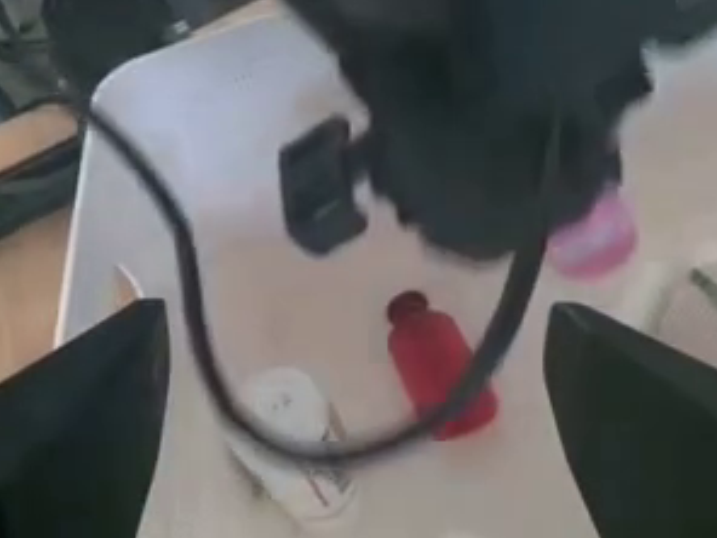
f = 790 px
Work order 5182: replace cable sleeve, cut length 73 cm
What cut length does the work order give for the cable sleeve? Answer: 73 cm
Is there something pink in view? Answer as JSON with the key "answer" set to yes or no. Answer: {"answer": "yes"}
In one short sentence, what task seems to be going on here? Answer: A gripper seems to be reaching over a table to handle the small items on it.
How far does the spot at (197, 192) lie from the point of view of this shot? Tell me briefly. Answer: That's 0.418 m.
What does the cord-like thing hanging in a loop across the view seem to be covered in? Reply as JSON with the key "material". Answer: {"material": "rubber or plastic"}
